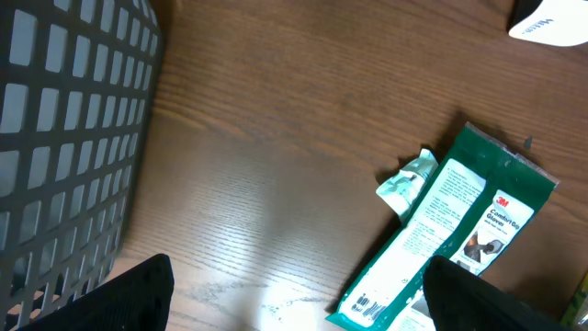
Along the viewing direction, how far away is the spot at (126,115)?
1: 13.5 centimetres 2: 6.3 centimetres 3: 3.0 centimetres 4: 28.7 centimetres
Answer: 4
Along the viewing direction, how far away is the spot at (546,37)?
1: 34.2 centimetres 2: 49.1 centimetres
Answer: 1
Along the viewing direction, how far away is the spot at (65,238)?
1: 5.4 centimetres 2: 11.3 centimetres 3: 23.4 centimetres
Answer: 3
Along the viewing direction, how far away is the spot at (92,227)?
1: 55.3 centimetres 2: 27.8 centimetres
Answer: 2
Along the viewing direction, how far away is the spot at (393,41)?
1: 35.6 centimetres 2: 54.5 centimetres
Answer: 1
